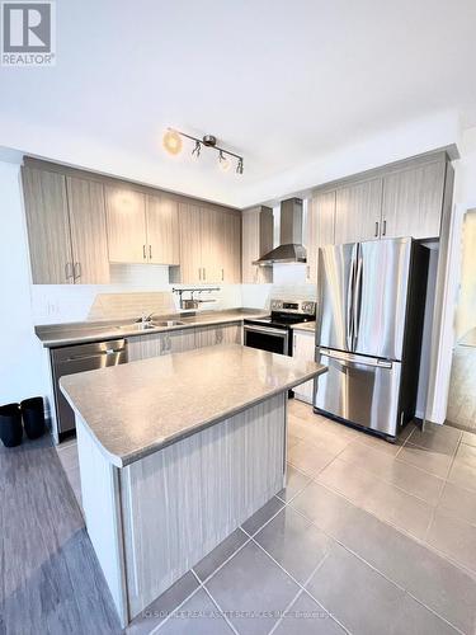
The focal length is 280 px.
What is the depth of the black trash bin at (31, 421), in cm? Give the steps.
Endpoints: (31, 397), (37, 439)
Physical size: about 38.9 cm
Apparent size = sqrt((37 - 31)^2 + (439 - 397)^2) = 42 px
Distance = focal length * physical size / apparent size = 280 * 38.9 / 42 = 259.3 cm
